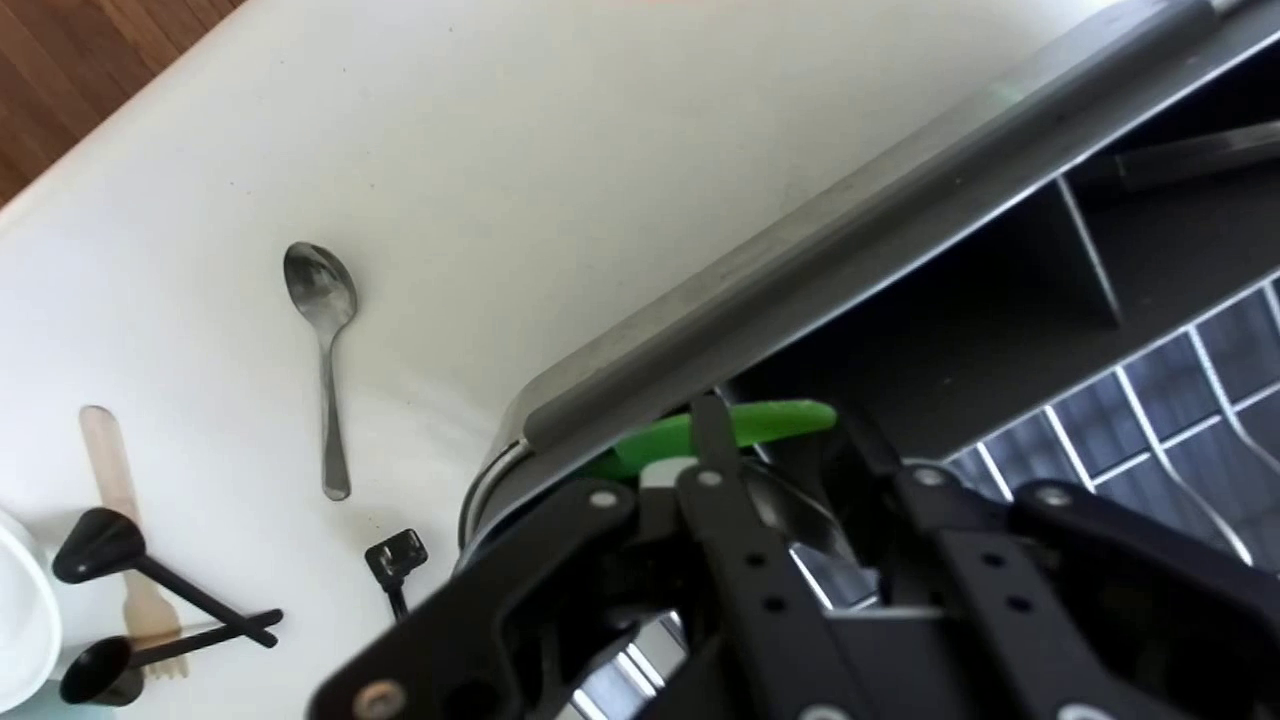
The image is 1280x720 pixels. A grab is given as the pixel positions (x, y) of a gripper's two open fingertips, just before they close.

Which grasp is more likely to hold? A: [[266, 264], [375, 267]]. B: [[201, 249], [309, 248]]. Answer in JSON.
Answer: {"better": "A", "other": "finger_hits_object"}

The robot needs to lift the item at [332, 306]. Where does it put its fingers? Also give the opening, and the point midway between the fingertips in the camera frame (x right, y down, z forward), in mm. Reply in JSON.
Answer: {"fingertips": [[268, 281], [377, 279]], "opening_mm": 49, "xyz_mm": [-144, -38, 328]}

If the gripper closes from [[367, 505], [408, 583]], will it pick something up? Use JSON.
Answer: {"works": true}

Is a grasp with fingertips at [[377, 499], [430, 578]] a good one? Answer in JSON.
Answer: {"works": true}

